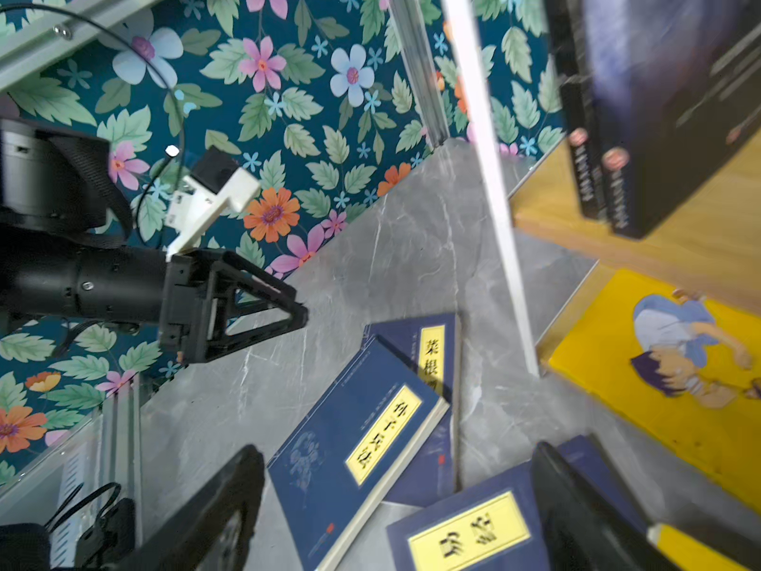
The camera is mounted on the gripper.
> Project the centers of the blue book located at [351, 447] and the outermost black book located at [693, 68] onto the image's horizontal axis. Which end of the resulting interval, left or right, comes from the outermost black book located at [693, 68]?
Right.
> If you spun the picture half a turn, which of the outermost black book located at [693, 68] or the blue book located at [351, 447] would sit lower in the frame?
The outermost black book.
> If only the outermost black book located at [693, 68] can be moved, which way, left or right, should it go in the camera image to line up with the gripper?
Left.
> Viewed upside down, would the outermost black book located at [693, 68] look lower in the photo than the blue book located at [351, 447]?
Yes.
> If the camera's view of one object were obstructed by the other after lining them up, which would be doing the obstructing, the outermost black book located at [693, 68] or the navy book located at [481, 528]?
The outermost black book.
> Hauling the blue book located at [351, 447] over to the navy book located at [481, 528], which side of the blue book located at [351, 447] is the leading side, right or left?
Right.
